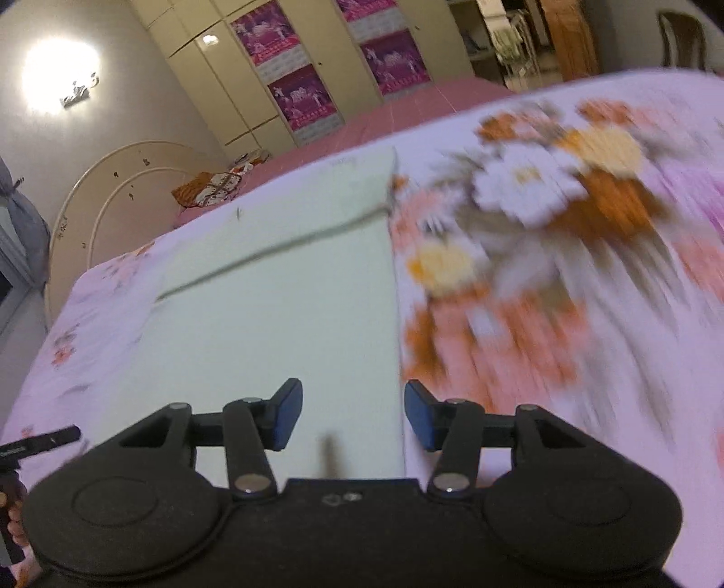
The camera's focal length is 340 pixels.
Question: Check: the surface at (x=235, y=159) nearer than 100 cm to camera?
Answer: no

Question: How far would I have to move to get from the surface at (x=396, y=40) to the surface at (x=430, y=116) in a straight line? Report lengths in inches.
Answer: about 47.8 in

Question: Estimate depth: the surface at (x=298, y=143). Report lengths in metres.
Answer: about 2.486 m

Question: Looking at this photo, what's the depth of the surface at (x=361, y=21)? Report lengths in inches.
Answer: about 69.4 in

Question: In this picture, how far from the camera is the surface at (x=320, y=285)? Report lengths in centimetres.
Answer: about 31.8 cm

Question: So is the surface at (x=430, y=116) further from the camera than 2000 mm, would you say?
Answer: no

